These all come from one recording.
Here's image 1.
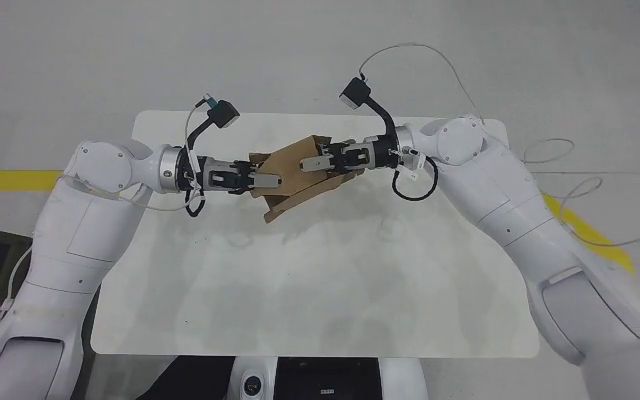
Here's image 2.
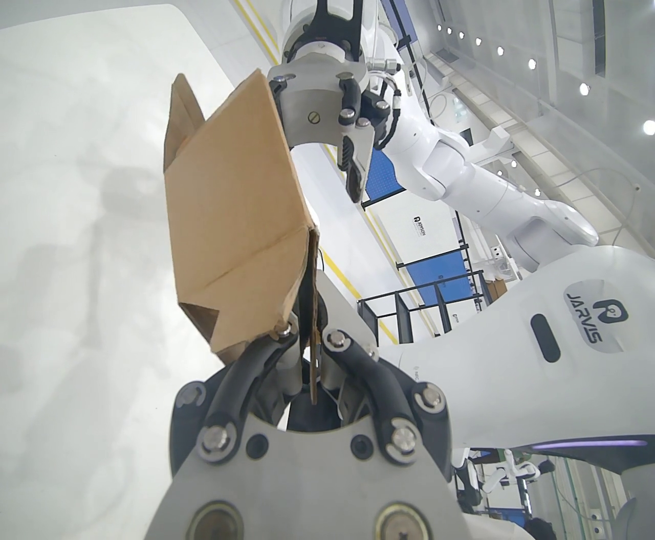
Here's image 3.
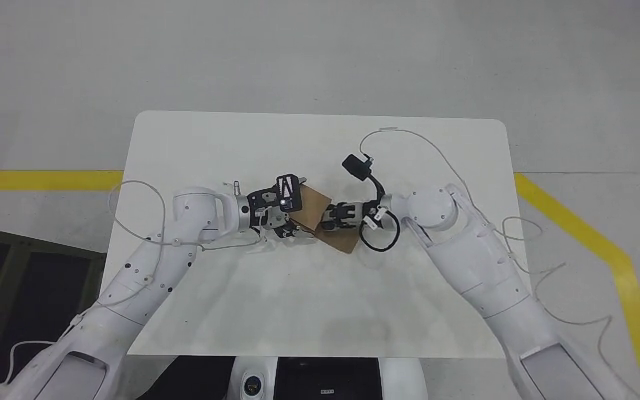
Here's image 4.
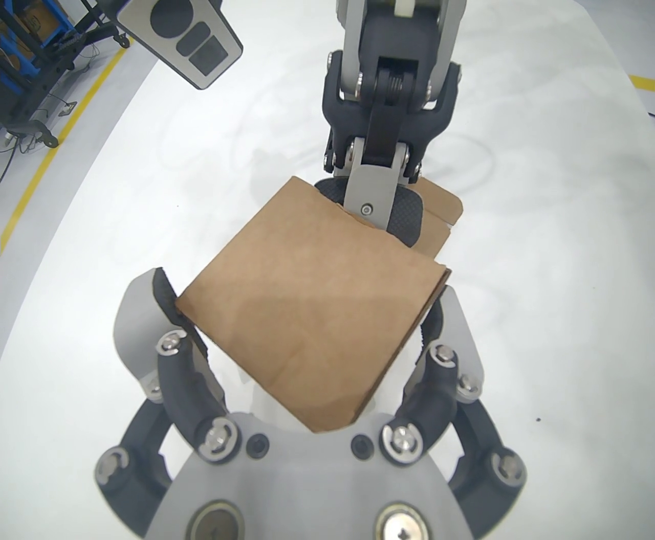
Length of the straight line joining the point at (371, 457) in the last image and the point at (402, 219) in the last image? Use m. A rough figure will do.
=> 0.1
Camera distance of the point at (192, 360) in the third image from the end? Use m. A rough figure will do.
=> 0.3
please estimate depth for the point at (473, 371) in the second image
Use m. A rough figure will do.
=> 0.4
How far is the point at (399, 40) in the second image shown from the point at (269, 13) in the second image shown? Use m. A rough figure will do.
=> 1.2
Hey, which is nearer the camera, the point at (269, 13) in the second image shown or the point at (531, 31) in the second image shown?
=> point at (269, 13) in the second image shown
